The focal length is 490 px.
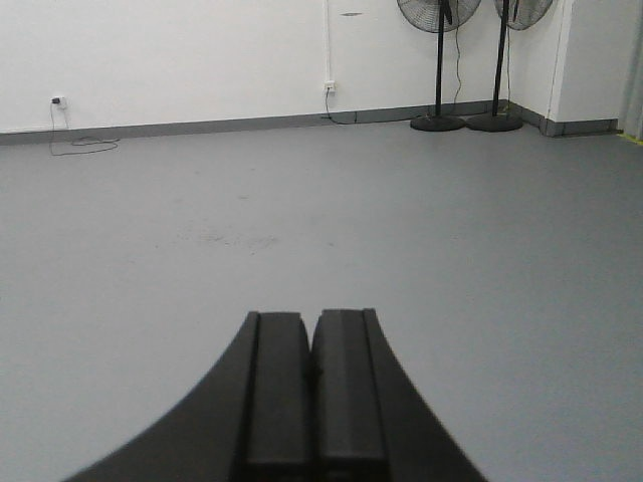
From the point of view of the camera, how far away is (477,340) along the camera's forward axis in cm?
146.1

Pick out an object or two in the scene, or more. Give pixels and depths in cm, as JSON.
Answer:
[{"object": "white wall", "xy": [182, 51], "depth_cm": 359.3}]

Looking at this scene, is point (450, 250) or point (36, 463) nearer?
point (36, 463)

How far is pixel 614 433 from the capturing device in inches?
45.03

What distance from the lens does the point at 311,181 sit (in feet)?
8.968

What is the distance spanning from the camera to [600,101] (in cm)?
319.1

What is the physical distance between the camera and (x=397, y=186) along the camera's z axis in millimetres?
2604

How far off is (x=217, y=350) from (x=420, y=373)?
1.885 ft

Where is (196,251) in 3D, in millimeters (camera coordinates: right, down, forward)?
(-480, 135, 2056)

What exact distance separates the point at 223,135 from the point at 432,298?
97.82 inches

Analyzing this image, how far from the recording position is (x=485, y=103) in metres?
3.825

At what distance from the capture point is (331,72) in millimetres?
3710

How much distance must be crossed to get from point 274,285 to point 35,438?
2.745 feet

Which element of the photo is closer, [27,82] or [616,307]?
[616,307]

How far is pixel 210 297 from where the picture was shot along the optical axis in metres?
1.734

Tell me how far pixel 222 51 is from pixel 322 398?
12.390 ft

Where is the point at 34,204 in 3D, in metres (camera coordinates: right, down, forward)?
(-1.467, -0.076, 2.644)
